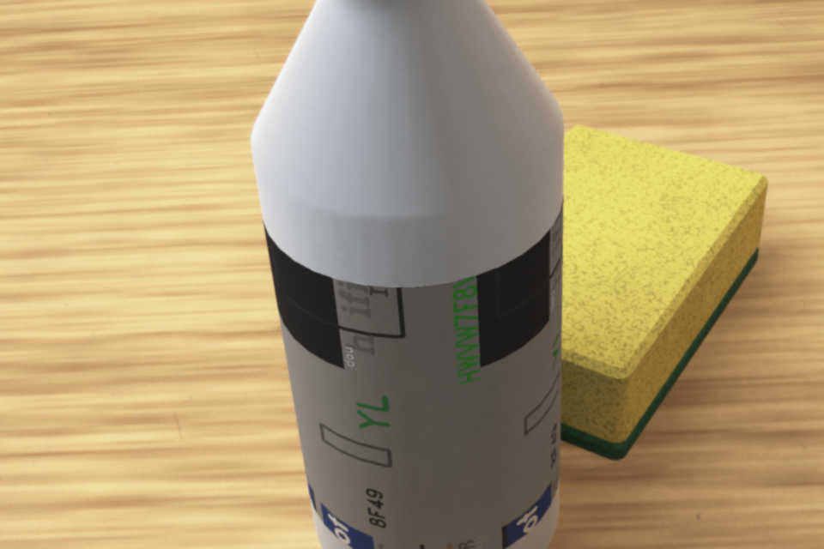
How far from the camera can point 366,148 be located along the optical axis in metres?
0.241

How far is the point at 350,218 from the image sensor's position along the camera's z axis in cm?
24.4

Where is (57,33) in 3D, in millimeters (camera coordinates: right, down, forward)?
(-162, -110, 576)

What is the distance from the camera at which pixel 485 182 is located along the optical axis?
244 mm

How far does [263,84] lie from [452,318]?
0.955 ft

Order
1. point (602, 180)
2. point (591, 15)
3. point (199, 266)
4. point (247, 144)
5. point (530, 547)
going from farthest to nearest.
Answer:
point (591, 15), point (247, 144), point (199, 266), point (602, 180), point (530, 547)

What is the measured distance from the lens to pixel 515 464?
0.965 ft

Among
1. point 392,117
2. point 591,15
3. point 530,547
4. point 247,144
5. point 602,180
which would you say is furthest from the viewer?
point 591,15

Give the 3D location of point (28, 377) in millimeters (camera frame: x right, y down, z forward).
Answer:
(-119, 32, 393)

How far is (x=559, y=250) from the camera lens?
0.902 feet

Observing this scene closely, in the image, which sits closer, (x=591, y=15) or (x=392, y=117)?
(x=392, y=117)

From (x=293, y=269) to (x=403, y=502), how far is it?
65 millimetres

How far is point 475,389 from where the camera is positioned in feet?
0.893

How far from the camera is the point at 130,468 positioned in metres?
0.359

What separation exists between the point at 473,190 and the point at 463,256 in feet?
0.047

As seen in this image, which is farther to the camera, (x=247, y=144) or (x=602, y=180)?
(x=247, y=144)

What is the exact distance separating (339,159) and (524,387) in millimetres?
72

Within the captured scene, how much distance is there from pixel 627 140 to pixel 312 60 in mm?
191

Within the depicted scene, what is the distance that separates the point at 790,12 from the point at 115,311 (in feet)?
1.045

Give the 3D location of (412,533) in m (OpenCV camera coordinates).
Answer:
(0.000, 0.061, 0.299)

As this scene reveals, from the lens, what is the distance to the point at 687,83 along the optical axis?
506 mm

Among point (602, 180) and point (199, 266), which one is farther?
point (199, 266)

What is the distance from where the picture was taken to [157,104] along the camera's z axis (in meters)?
0.520
